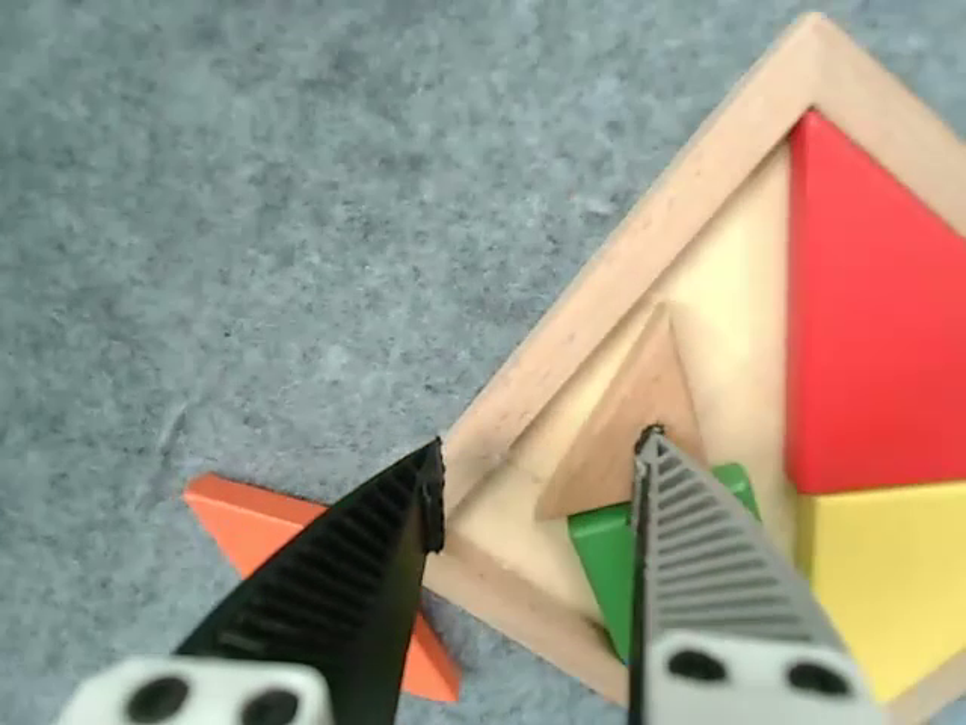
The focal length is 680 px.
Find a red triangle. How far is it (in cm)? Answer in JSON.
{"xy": [877, 265], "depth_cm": 11.0}
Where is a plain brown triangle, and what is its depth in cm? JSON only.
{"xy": [592, 476], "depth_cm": 12.8}
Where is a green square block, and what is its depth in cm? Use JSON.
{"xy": [601, 535], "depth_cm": 13.1}
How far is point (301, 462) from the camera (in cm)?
14.2
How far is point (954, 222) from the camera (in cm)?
10.7
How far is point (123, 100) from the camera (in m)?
0.118
